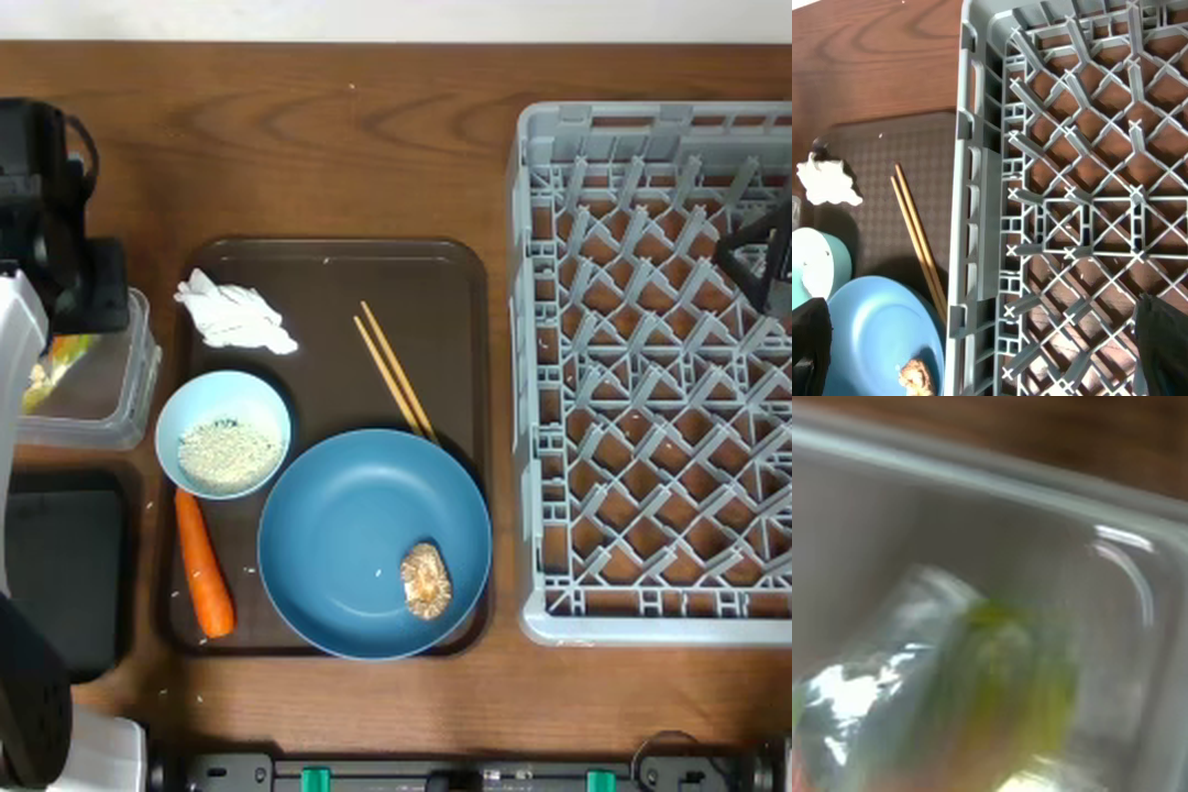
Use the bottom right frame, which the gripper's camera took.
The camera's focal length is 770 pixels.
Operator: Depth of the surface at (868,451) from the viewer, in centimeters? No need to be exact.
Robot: 25 cm
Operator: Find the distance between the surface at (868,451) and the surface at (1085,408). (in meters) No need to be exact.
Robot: 0.07 m
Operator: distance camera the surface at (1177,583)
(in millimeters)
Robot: 241 mm
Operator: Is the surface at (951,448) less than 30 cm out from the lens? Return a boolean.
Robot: true
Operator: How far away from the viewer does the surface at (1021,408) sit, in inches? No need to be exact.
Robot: 10 in
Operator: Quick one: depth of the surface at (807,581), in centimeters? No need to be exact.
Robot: 26 cm
